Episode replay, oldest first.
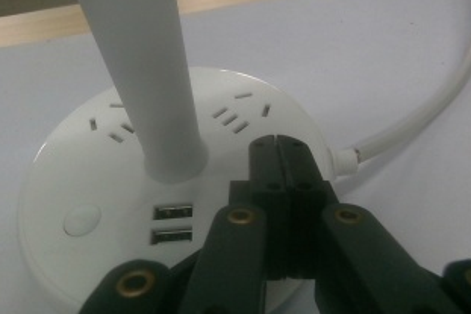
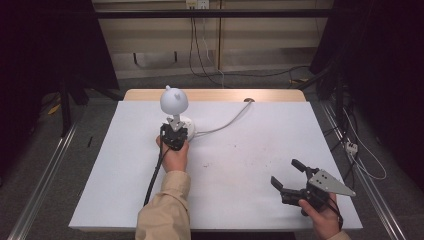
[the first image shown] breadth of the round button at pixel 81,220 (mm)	12
